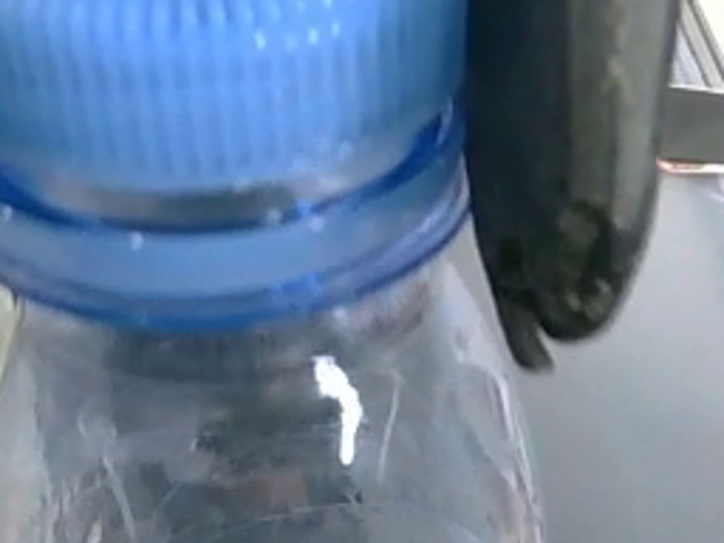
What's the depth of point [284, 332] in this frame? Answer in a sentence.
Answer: Point [284, 332] lies at roughly 67 mm from the camera.
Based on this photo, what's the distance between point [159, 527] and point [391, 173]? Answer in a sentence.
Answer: A string stretched from point [159, 527] to point [391, 173] would measure 29 mm.
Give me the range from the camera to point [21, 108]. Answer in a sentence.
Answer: Relative to the camera, point [21, 108] sits at a depth of 55 mm.
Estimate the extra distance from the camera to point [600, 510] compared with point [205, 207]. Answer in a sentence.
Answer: Depth-wise, point [600, 510] exceeds point [205, 207] by 522 mm.
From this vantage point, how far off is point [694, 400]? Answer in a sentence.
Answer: Judging by eye, point [694, 400] is 678 mm from the camera.
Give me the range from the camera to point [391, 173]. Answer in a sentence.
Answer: Point [391, 173] is at a depth of 63 mm.
